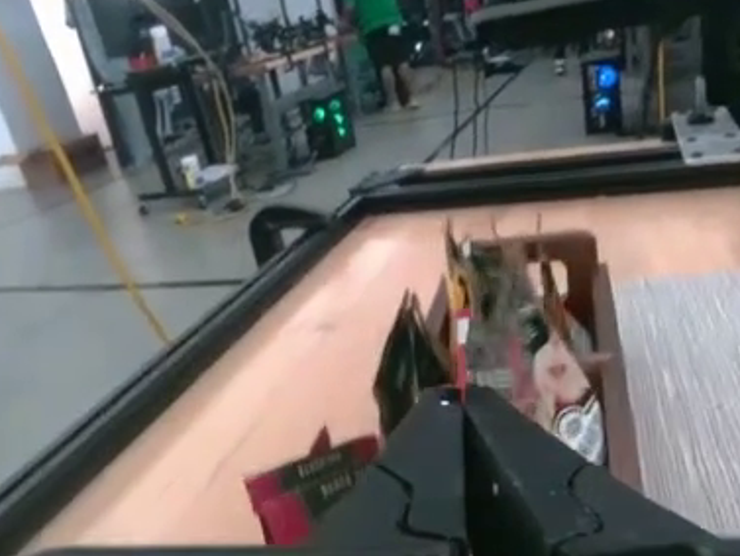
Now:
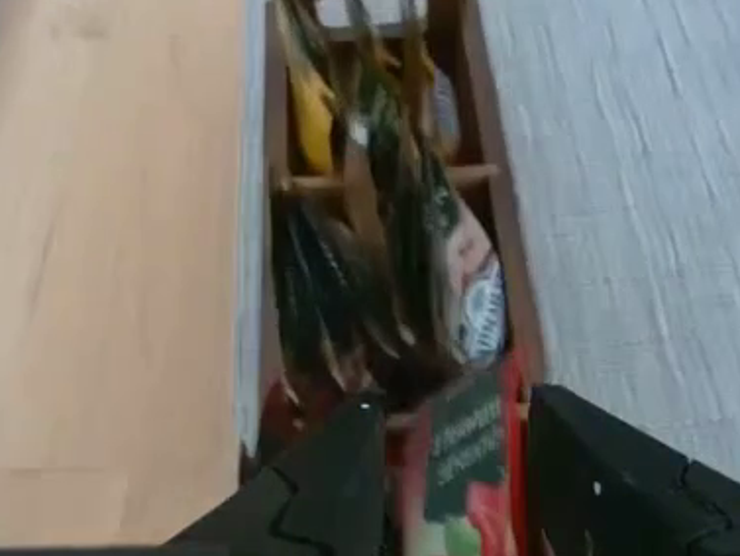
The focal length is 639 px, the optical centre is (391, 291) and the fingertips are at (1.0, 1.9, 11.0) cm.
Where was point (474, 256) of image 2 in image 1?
[568, 384]
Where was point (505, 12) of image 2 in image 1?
[653, 314]
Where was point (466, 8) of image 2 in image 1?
[597, 278]
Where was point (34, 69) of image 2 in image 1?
[277, 346]
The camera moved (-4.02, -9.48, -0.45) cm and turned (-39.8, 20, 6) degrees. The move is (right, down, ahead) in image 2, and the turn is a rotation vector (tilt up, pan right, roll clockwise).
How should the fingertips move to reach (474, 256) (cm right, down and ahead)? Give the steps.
In image 1: (568, 384)
Lens distortion: small
Without the rotation = (568, 384) rotated by (39.8, -20, -6) degrees = (324, -110)
Shift in y = -110 - 256 = -366 px
Pixels from centre = -110 - 291 = -401 px
Depth = (focal length * move down - pixels from centre * move ahead) / shift = (639 * (-9.48) - (-401) * (-0.45)) / (-366) = (-6057.72 - 180.45) / (-366) = -6238.17 / (-366) = 17.0 cm
Right of the camera = (x - centre x) * depth / focal length = (474 - 391) * 17.0 / 639 = 2.2 cm
Down from the camera = (y - centre y) * depth / focal length = (256 - 291) * 17.0 / 639 = -0.9 cm
From the fingertips = (right, down, depth) - fingertips = (2.2, -0.9, 17.0) - (1.0, 1.9, 11.0) = (1.2, -2.8, 6.0) cm
Would closing now pinch that exact spot? no
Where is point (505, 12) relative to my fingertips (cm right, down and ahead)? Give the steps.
In image 1: (653, 314)
Lens distortion: small
Without the rotation = (653, 314) rotated by (39.8, -20, -6) degrees = (417, -210)
Shift in y = -210 - 12 = -222 px
Pixels from centre = -210 - 291 = -501 px
Depth = (focal length * move down - pixels from centre * move ahead) / shift = (639 * (-9.48) - (-501) * (-0.45)) / (-222) = (-6057.72 - 225.45) / (-222) = -6283.17 / (-222) = 28.3 cm
Right of the camera = (x - centre x) * depth / focal length = (505 - 391) * 28.3 / 639 = 5.0 cm
Down from the camera = (y - centre y) * depth / focal length = (12 - 291) * 28.3 / 639 = -12.4 cm
From the fingertips = (right, down, depth) - fingertips = (5.0, -12.4, 28.3) - (1.0, 1.9, 11.0) = (4.0, -14.3, 17.3) cm
Would closing now pinch that exact spot? no
